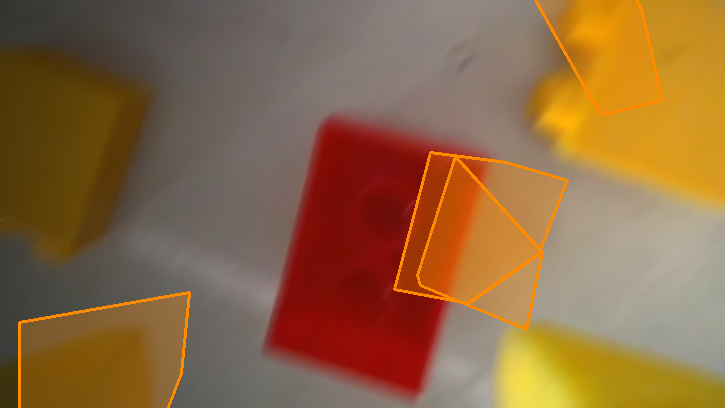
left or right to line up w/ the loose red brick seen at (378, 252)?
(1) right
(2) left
1
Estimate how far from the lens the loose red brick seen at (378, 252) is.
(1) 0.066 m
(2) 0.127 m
2
